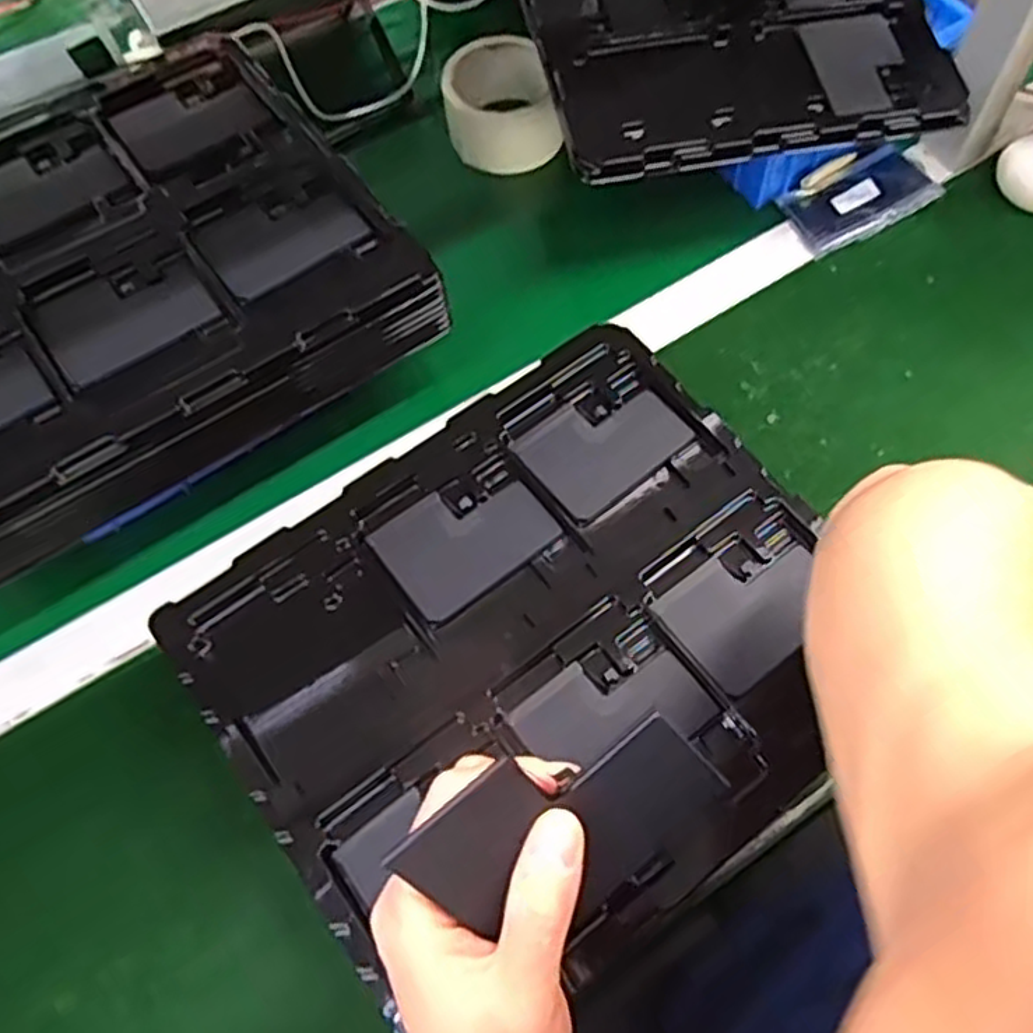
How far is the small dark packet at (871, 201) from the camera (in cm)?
66.8
